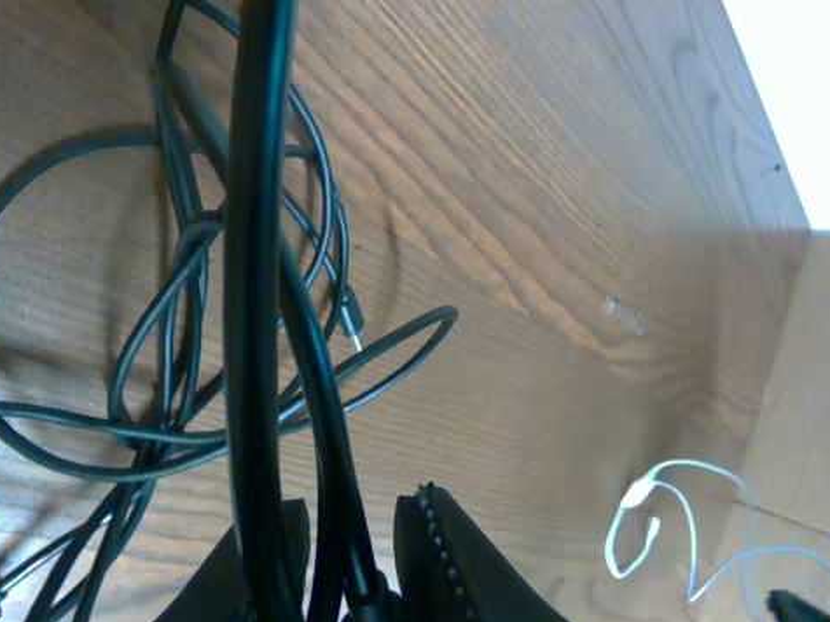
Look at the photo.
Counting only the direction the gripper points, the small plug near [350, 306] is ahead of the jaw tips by 0.18 m.
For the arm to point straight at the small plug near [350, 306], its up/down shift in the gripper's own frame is 0.05 m down.
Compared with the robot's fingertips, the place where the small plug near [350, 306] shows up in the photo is higher.
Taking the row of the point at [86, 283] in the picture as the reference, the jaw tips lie below it.
